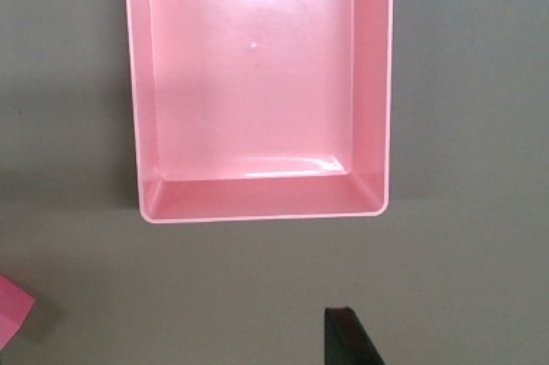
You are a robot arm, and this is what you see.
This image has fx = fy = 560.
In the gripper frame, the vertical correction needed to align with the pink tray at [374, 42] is 3 inches up.
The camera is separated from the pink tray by 21 inches.
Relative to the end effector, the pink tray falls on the right.
